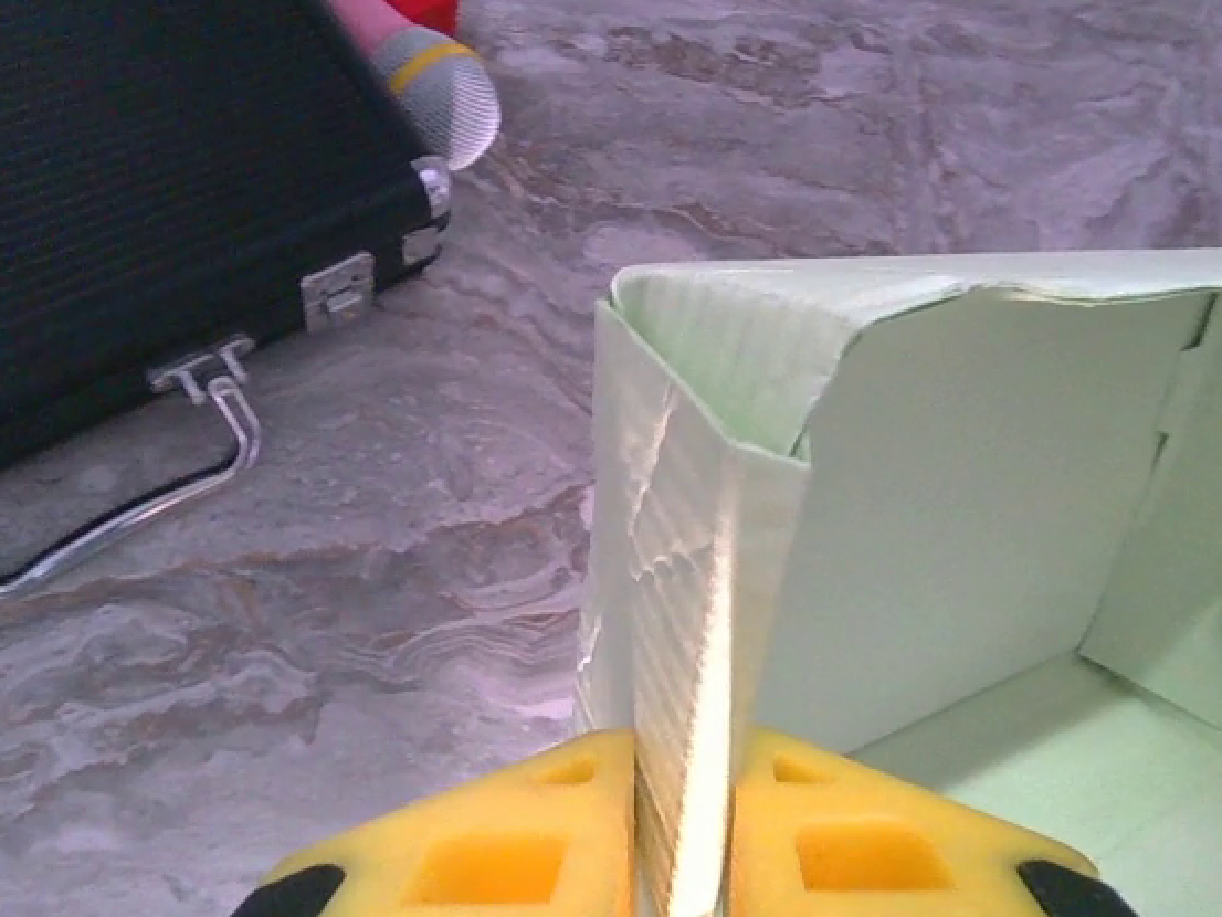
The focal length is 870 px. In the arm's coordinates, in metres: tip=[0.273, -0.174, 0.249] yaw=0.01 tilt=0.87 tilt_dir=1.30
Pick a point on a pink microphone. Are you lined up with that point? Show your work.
Pink microphone: at (438, 80)
Spot straight below the gripper: (674, 778)
Error right in the picture ≈ -0.037 m
Error up in the picture ≈ 0.254 m
Picture right, in the arm's axes = (cos(yaw), sin(yaw)) = (cos(0.01), sin(0.01)) = (1.000, 0.010)
Picture up, in the arm's axes = (-sin(yaw), cos(yaw)) = (-0.010, 1.000)
Move = error right × picture right + error up × picture up = -0.037 × (1.000, 0.010) + 0.254 × (-0.010, 1.000) = (-0.040, 0.254) m
Target = tip + move = (0.273, -0.174) + (-0.040, 0.254) = (0.233, 0.080) m
Distance to move = √((-0.040)² + 0.254²) = 0.257 m
Lined up (within 0.02 m)? 0.257 ≥ 0.02, so no
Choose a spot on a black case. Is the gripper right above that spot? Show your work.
Black case: at (188, 180)
Spot straight below the gripper: (674, 778)
Error right in the picture ≈ -0.109 m
Error up in the picture ≈ 0.181 m
Picture right, in the arm's axes = (cos(yaw), sin(yaw)) = (cos(0.01), sin(0.01)) = (1.000, 0.010)
Picture up, in the arm's axes = (-sin(yaw), cos(yaw)) = (-0.010, 1.000)
Move = error right × picture right + error up × picture up = -0.109 × (1.000, 0.010) + 0.181 × (-0.010, 1.000) = (-0.111, 0.180) m
Target = tip + move = (0.273, -0.174) + (-0.111, 0.180) = (0.162, 0.006) m
Distance to move = √((-0.111)² + 0.180²) = 0.211 m
Lined up (within 0.02 m)? 0.211 ≥ 0.02, so no
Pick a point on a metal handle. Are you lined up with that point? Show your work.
Metal handle: at (222, 390)
Spot straight below the gripper: (674, 778)
Error right in the picture ≈ -0.097 m
Error up in the picture ≈ 0.127 m
Picture right, in the arm's axes = (cos(yaw), sin(yaw)) = (cos(0.01), sin(0.01)) = (1.000, 0.010)
Picture up, in the arm's axes = (-sin(yaw), cos(yaw)) = (-0.010, 1.000)
Move = error right × picture right + error up × picture up = -0.097 × (1.000, 0.010) + 0.127 × (-0.010, 1.000) = (-0.098, 0.126) m
Target = tip + move = (0.273, -0.174) + (-0.098, 0.126) = (0.175, -0.048) m
Distance to move = √((-0.098)² + 0.126²) = 0.160 m
Lined up (within 0.02 m)? 0.160 ≥ 0.02, so no
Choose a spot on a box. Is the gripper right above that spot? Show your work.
Box: at (933, 515)
Spot straight below the gripper: (674, 778)
Error right in the picture ≈ 0.066 m
Error up in the picture ≈ 0.049 m
Picture right, in the arm's axes = (cos(yaw), sin(yaw)) = (cos(0.01), sin(0.01)) = (1.000, 0.010)
Picture up, in the arm's axes = (-sin(yaw), cos(yaw)) = (-0.010, 1.000)
Move = error right × picture right + error up × picture up = 0.066 × (1.000, 0.010) + 0.049 × (-0.010, 1.000) = (0.066, 0.050) m
Target = tip + move = (0.273, -0.174) + (0.066, 0.050) = (0.339, -0.124) m
Distance to move = √(0.066² + 0.050²) = 0.083 m
Lined up (within 0.02 m)? 0.083 ≥ 0.02, so no
